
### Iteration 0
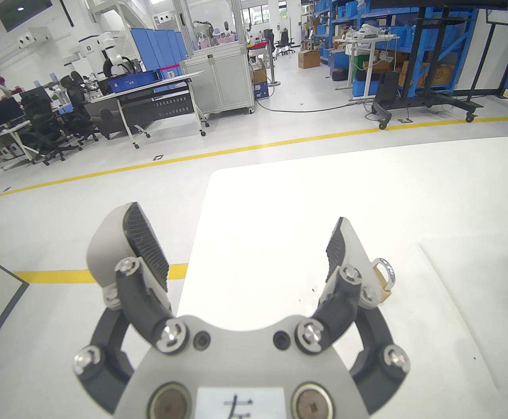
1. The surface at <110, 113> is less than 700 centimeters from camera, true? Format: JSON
{"answer": true}

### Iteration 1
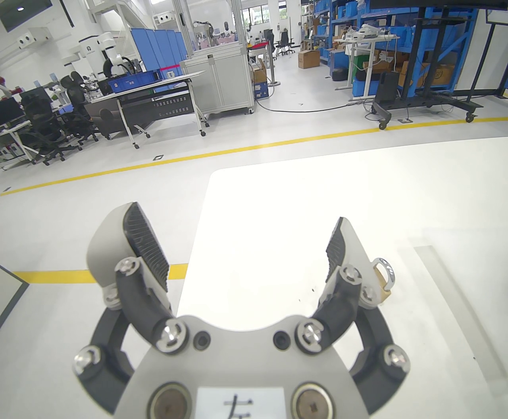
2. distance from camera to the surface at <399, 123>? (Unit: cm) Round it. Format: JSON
{"answer_cm": 197}
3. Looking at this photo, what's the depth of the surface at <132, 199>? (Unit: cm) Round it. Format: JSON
{"answer_cm": 184}
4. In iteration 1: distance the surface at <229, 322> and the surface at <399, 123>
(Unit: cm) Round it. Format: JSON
{"answer_cm": 264}
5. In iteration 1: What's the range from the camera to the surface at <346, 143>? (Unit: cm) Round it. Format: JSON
{"answer_cm": 187}

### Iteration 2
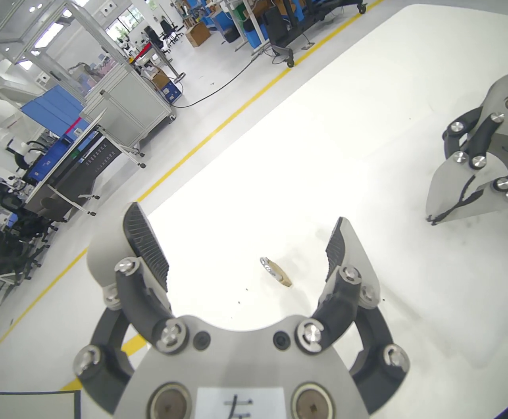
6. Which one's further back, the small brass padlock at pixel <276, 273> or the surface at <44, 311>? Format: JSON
{"answer": "surface at <44, 311>"}
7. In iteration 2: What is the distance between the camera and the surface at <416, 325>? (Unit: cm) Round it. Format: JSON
{"answer_cm": 20}
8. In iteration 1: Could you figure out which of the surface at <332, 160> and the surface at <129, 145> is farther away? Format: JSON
{"answer": "surface at <129, 145>"}
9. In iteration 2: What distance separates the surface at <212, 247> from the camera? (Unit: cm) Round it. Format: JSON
{"answer_cm": 38}
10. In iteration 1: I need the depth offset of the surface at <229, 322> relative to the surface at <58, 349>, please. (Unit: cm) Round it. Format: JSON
{"answer_cm": -69}
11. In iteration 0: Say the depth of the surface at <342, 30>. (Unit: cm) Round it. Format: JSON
{"answer_cm": 355}
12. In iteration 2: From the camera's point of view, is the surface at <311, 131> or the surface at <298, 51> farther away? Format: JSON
{"answer": "surface at <298, 51>"}
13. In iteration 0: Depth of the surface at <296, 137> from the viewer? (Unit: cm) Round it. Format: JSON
{"answer_cm": 215}
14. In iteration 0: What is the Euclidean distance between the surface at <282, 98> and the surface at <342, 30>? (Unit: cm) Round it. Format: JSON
{"answer_cm": 209}
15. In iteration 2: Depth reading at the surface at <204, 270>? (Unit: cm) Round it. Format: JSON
{"answer_cm": 36}
